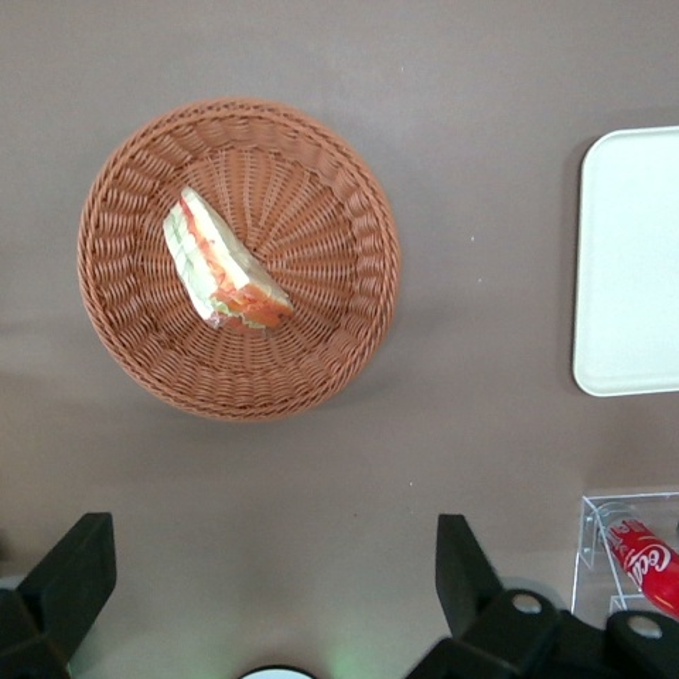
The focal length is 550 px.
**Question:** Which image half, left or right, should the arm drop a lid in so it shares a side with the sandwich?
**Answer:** Left

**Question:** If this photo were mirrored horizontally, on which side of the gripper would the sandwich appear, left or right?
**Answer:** Right

